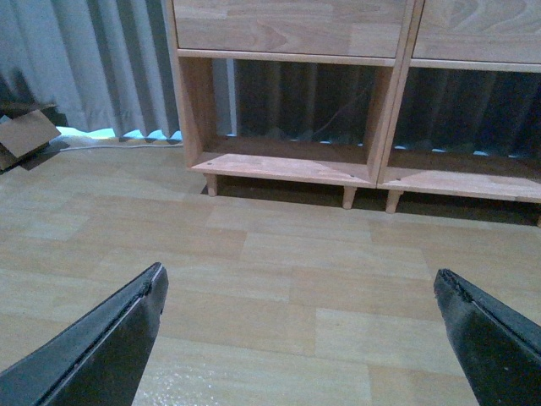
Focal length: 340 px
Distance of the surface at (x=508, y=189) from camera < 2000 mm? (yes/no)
yes
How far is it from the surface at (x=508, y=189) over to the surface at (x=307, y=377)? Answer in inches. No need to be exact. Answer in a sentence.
Between the surface at (x=508, y=189) and the surface at (x=307, y=377), the distance is 34 in.
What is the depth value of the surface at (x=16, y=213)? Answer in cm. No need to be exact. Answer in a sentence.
The distance from the camera to the surface at (x=16, y=213) is 104 cm.
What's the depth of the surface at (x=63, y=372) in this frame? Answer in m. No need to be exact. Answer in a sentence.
From the lens, the surface at (x=63, y=372) is about 0.06 m away.
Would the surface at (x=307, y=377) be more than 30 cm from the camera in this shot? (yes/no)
yes
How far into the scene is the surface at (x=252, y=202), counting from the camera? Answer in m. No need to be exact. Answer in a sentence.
The camera is separated from the surface at (x=252, y=202) by 1.11 m.
